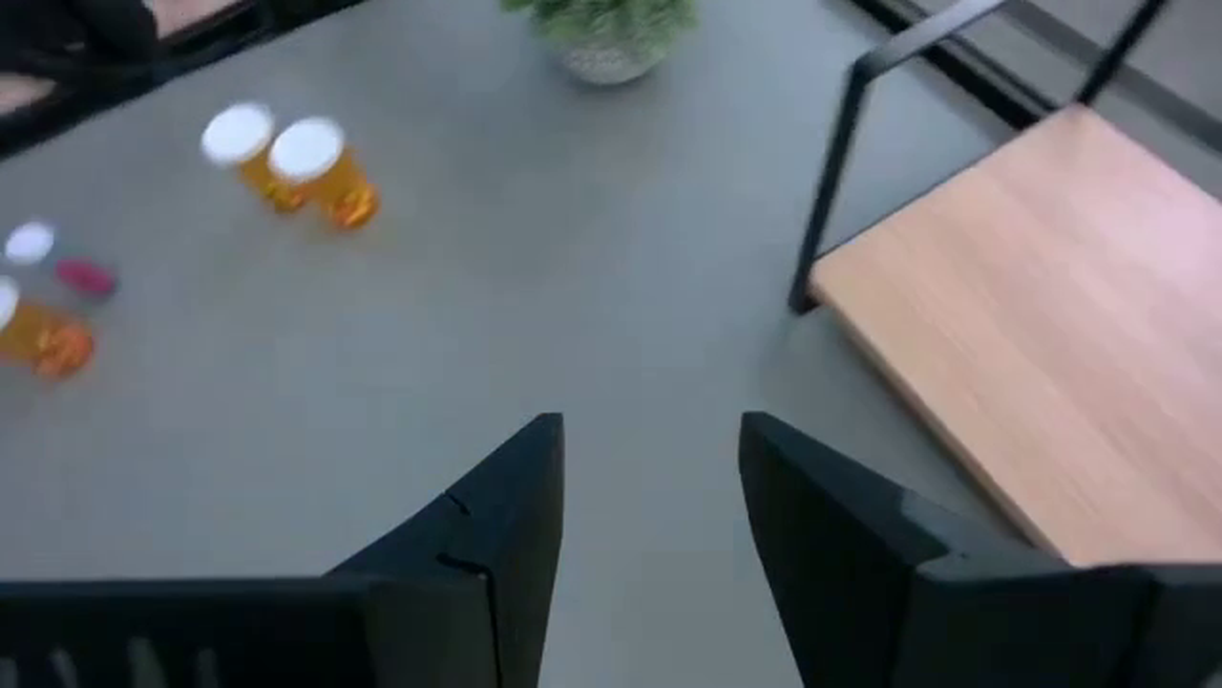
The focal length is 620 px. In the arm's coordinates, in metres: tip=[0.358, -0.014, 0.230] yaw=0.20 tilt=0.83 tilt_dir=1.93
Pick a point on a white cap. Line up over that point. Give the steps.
White cap: pixel (308, 146)
Spot straight below the gripper: (708, 575)
Gap right in the picture ≈ -0.235 m
Gap up in the picture ≈ 0.256 m
Picture right, in the arm's axes = (cos(yaw), sin(yaw)) = (cos(0.20), sin(0.20)) = (0.980, 0.199)
Picture up, in the arm's axes = (-sin(yaw), cos(yaw)) = (-0.199, 0.980)
Move = gap right × picture right + gap up × picture up = -0.235 × (0.980, 0.199) + 0.256 × (-0.199, 0.980) = (-0.281, 0.204) m
New position = tip + move = (0.358, -0.014) + (-0.281, 0.204) = (0.077, 0.190) m
Distance to move = √((-0.281)² + 0.204²) = 0.347 m
Lined up before moving (within 0.02 m)? 0.347 ≥ 0.02, so no
